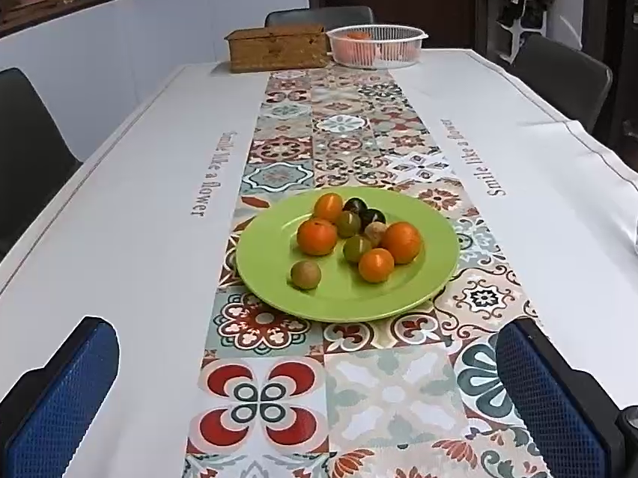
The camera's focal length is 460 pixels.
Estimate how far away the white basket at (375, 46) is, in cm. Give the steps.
Physical span ≈ 23.3 cm
Opposite edges: (329, 46), (421, 46)
Span in pixels = 421 − 329 = 92 px
Distance = focal length × physical span ÷ span in pixels = 460 × 23.3 ÷ 92 = 116.5 cm
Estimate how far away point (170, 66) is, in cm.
208.5
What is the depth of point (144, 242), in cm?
50.9
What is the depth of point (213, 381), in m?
0.332
